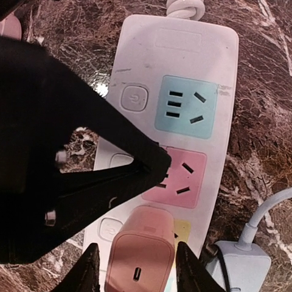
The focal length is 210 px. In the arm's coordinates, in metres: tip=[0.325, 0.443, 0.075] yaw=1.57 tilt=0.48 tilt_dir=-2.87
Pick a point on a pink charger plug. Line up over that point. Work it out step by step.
Pink charger plug: pixel (141, 258)
Spot straight below the gripper: (137, 252)
Offset right in the image: about 0.003 m
Offset up in the image: about 0.004 m
Image right, in the arm's axes = (cos(yaw), sin(yaw)) = (cos(1.57), sin(1.57)) = (0.001, 1.000)
Image up, in the arm's axes = (-sin(yaw), cos(yaw)) = (-1.000, 0.001)
Move = offset right * image right + offset up * image up = 0.003 * (0.001, 1.000) + 0.004 * (-1.000, 0.001) = (-0.004, 0.003) m
Goal = tip + move = (0.325, 0.443) + (-0.004, 0.003) = (0.321, 0.446) m
Distance to move = sqrt((-0.004)^2 + 0.003^2) = 0.005 m
Already lined up (within 0.02 m)? 0.005 < 0.02, so yes
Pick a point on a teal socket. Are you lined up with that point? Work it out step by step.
Teal socket: pixel (186, 106)
Spot straight below the gripper: (137, 252)
Offset right in the image: about 0.025 m
Offset up in the image: about 0.076 m
Image right, in the arm's axes = (cos(yaw), sin(yaw)) = (cos(1.57), sin(1.57)) = (0.001, 1.000)
Image up, in the arm's axes = (-sin(yaw), cos(yaw)) = (-1.000, 0.001)
Move = offset right * image right + offset up * image up = 0.025 * (0.001, 1.000) + 0.076 * (-1.000, 0.001) = (-0.076, 0.025) m
Goal = tip + move = (0.325, 0.443) + (-0.076, 0.025) = (0.249, 0.468) m
Distance to move = sqrt((-0.076)^2 + 0.025^2) = 0.080 m
Lined up (within 0.02 m)? 0.080 >= 0.02, so no
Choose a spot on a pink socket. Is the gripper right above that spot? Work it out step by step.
Pink socket: pixel (182, 176)
Spot straight below the gripper: (137, 252)
Offset right in the image: about 0.022 m
Offset up in the image: about 0.035 m
Image right, in the arm's axes = (cos(yaw), sin(yaw)) = (cos(1.57), sin(1.57)) = (0.001, 1.000)
Image up, in the arm's axes = (-sin(yaw), cos(yaw)) = (-1.000, 0.001)
Move = offset right * image right + offset up * image up = 0.022 * (0.001, 1.000) + 0.035 * (-1.000, 0.001) = (-0.035, 0.022) m
Goal = tip + move = (0.325, 0.443) + (-0.035, 0.022) = (0.290, 0.465) m
Distance to move = sqrt((-0.035)^2 + 0.022^2) = 0.041 m
Lined up (within 0.02 m)? 0.041 >= 0.02, so no
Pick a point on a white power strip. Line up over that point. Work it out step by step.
White power strip: pixel (191, 55)
Spot straight below the gripper: (137, 252)
Offset right in the image: about 0.030 m
Offset up in the image: about 0.108 m
Image right, in the arm's axes = (cos(yaw), sin(yaw)) = (cos(1.57), sin(1.57)) = (0.001, 1.000)
Image up, in the arm's axes = (-sin(yaw), cos(yaw)) = (-1.000, 0.001)
Move = offset right * image right + offset up * image up = 0.030 * (0.001, 1.000) + 0.108 * (-1.000, 0.001) = (-0.108, 0.030) m
Goal = tip + move = (0.325, 0.443) + (-0.108, 0.030) = (0.217, 0.473) m
Distance to move = sqrt((-0.108)^2 + 0.030^2) = 0.112 m
Already lined up (within 0.02 m)? 0.112 >= 0.02, so no
